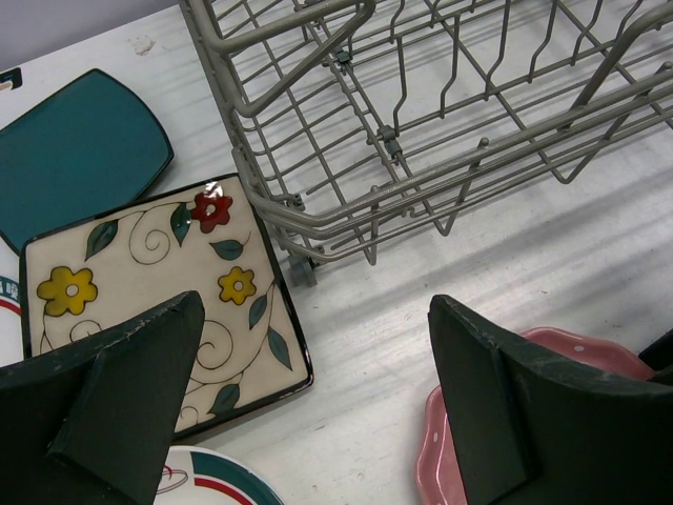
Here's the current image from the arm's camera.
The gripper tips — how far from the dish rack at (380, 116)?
Approx. 30.8 centimeters
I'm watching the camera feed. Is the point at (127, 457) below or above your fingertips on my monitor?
Below
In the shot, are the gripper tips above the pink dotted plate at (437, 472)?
Yes
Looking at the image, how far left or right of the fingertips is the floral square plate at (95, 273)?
20.0 centimeters to the left
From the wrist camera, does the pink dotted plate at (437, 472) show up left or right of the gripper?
Right
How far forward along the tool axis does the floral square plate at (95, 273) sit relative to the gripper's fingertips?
Approx. 13.3 centimeters
